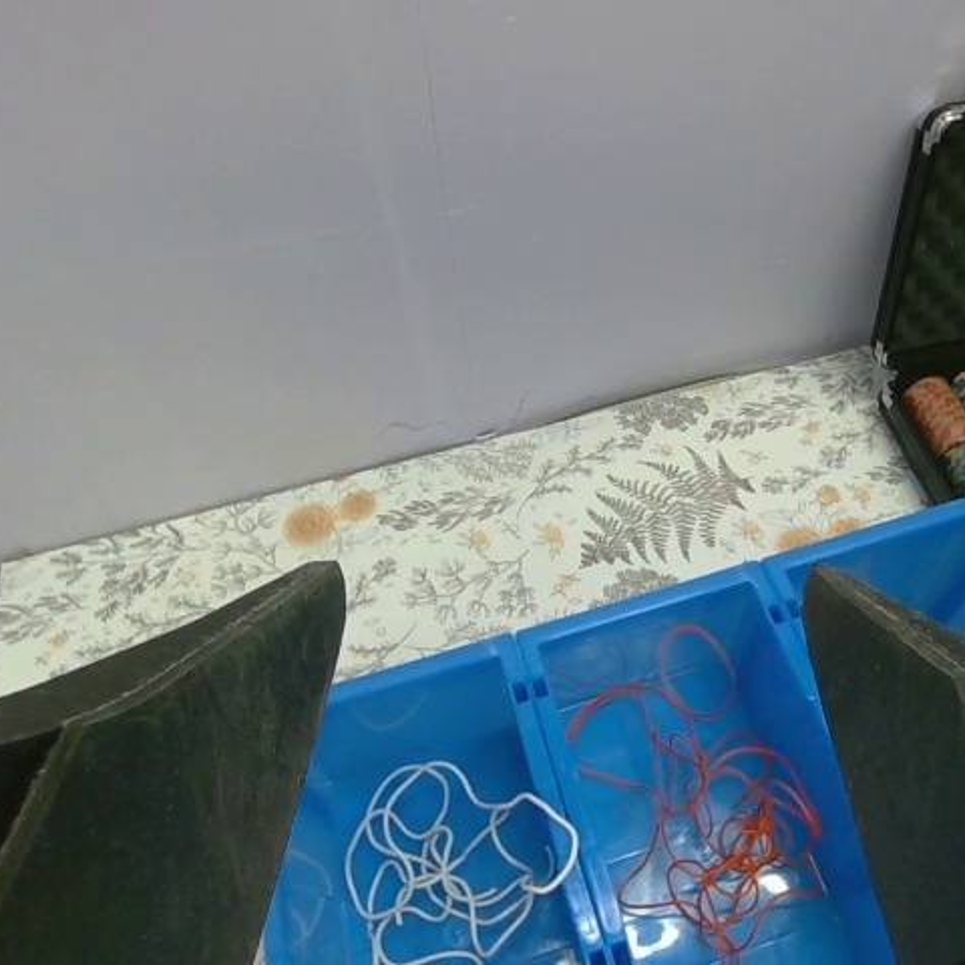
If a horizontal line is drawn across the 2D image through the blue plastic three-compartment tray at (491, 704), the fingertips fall above it.
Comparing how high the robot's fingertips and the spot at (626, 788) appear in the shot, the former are higher.
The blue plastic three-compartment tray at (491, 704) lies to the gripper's left.
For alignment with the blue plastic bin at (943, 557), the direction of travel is right.
